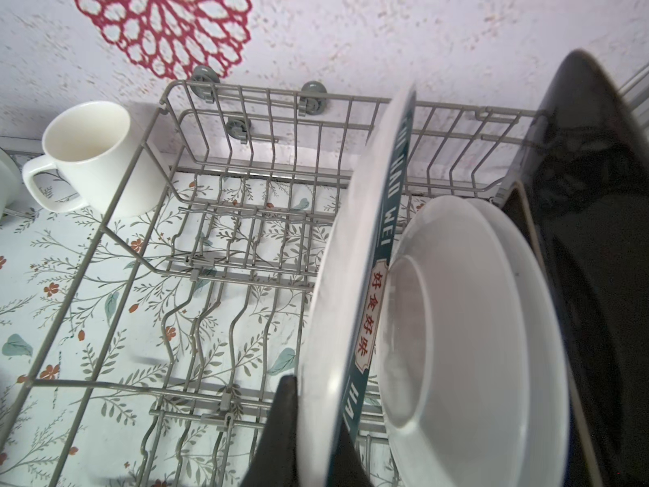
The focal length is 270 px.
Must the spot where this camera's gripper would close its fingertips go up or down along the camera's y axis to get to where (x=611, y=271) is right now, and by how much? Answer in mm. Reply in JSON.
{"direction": "up", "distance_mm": 41}

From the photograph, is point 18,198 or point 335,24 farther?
point 18,198

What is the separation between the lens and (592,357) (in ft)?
0.325

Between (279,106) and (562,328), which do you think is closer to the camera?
(562,328)

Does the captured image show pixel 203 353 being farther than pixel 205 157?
No

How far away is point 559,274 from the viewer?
11.4 cm

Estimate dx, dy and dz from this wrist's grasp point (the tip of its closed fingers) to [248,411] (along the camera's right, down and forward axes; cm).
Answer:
(-6.4, 9.2, 14.7)

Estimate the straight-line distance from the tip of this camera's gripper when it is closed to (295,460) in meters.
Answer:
0.032

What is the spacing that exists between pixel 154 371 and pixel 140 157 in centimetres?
19.9

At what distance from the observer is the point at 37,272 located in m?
0.275

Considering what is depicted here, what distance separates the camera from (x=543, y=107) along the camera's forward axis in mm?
136

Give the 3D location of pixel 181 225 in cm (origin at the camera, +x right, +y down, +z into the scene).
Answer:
(-17.1, -2.1, 31.2)

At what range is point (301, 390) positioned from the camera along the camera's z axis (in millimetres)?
72

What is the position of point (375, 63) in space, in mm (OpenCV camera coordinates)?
(51, -170, 277)

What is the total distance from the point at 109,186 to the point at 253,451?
0.274 m

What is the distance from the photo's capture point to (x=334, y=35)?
0.257 m

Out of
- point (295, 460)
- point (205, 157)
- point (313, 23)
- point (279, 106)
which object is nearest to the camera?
point (295, 460)

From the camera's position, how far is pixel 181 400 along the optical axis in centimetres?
24.1

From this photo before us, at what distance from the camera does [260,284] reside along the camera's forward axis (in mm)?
284

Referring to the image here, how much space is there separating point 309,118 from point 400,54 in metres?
0.112

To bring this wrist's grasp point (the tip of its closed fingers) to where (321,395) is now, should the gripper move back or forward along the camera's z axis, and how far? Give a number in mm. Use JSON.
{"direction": "back", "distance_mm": 29}

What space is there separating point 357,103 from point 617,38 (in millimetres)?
225

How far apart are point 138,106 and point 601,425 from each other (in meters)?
0.458

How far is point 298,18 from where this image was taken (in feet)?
0.805

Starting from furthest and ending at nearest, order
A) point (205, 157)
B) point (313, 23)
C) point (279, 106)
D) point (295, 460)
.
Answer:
point (205, 157)
point (279, 106)
point (313, 23)
point (295, 460)

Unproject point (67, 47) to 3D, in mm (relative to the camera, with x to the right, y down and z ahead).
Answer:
(-278, -197, 270)
